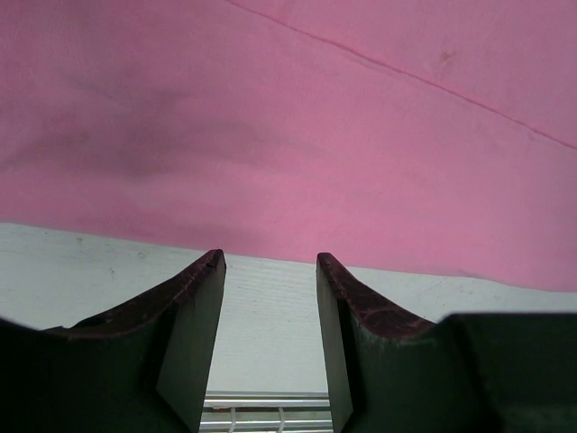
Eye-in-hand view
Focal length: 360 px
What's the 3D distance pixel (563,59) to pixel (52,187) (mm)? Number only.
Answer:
285
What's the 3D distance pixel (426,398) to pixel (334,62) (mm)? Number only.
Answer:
165
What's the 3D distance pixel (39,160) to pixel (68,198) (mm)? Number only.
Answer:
24
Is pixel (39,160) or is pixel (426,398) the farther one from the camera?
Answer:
pixel (39,160)
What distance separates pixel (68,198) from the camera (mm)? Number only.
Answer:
188
